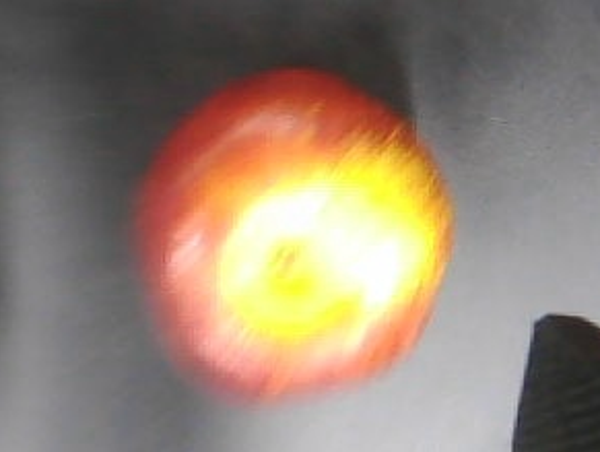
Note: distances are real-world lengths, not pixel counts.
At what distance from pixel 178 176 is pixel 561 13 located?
0.409ft

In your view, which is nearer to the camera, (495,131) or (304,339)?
(304,339)

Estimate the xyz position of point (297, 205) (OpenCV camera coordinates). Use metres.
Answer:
(0.000, -0.004, 0.211)

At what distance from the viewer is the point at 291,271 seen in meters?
0.21

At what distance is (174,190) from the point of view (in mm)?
215

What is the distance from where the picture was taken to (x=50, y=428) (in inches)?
11.79

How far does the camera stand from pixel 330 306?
0.21 m

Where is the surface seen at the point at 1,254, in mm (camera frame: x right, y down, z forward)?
(-88, 9, 294)

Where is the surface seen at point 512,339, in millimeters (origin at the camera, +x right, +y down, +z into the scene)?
(56, 30, 292)

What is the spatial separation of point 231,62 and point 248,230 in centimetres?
8.9

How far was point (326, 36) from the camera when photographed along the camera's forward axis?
0.28 m

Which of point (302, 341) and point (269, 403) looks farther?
point (269, 403)

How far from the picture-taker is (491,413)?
0.965ft

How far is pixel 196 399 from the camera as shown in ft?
0.97

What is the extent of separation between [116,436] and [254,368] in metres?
0.10

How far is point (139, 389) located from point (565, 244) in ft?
0.41

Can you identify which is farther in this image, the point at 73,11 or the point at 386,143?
the point at 73,11

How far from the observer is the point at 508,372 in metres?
0.29

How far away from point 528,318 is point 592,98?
0.06 metres

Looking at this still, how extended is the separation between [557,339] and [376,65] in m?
0.17

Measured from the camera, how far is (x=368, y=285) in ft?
0.70
